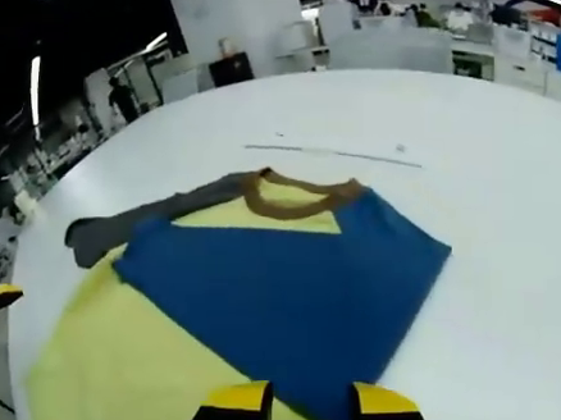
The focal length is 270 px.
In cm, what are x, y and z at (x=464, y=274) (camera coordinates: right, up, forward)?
(13.0, -4.1, 15.7)

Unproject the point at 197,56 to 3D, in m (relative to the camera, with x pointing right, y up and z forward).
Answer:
(-1.005, 1.883, 2.814)

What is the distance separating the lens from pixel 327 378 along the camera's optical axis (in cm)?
13.1

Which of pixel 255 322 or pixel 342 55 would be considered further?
pixel 342 55

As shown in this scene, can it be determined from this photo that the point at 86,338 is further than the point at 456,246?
Yes

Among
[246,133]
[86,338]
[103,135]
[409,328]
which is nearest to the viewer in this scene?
[409,328]

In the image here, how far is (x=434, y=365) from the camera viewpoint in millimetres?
117

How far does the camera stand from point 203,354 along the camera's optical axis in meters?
0.17

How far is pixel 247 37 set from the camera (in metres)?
2.39

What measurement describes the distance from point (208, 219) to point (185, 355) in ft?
0.53

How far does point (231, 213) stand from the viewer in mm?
296

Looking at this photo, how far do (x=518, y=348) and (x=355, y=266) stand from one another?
0.13 metres

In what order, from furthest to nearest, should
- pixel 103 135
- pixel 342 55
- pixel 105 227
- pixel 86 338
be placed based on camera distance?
1. pixel 103 135
2. pixel 342 55
3. pixel 105 227
4. pixel 86 338

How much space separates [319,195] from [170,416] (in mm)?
237

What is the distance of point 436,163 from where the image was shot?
275mm

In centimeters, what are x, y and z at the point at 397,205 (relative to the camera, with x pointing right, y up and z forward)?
(10.7, 0.7, 23.5)

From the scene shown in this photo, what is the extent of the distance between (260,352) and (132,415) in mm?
118

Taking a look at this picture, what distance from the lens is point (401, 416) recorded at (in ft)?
0.21

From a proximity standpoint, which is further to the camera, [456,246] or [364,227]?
[364,227]

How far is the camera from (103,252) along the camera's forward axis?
1.080 ft

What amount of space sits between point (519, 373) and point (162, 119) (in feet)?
4.39

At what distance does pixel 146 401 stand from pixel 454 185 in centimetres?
33.6

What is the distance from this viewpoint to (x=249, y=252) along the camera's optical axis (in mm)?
234
